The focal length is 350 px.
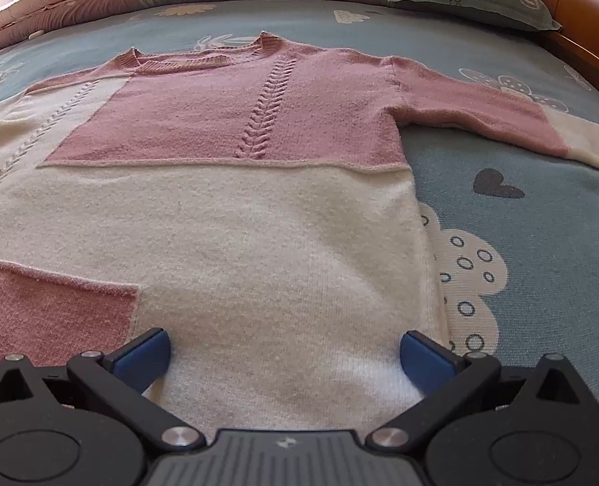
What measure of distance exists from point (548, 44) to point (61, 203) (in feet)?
3.312

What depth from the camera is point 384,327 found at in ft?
0.492

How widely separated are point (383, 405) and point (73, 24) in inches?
49.11

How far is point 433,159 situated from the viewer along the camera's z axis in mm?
240

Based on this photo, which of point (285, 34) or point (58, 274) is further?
point (285, 34)

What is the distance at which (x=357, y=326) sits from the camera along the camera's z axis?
150 millimetres

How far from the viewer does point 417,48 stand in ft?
1.514

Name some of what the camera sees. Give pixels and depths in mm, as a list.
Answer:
- bed (537, 257): 180 mm

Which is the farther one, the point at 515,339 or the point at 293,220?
the point at 293,220

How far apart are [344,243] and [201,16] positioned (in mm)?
679

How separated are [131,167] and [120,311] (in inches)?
4.61

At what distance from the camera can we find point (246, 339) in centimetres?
14.5

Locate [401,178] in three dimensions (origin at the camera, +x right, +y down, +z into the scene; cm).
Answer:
(6.3, -4.0, 21.2)

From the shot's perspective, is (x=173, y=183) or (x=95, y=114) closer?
(x=173, y=183)

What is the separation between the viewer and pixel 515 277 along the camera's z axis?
172 mm

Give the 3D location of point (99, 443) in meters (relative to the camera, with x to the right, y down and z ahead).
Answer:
(-0.035, 0.035, 0.048)

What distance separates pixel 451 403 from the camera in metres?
0.066

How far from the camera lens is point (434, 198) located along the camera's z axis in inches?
8.36
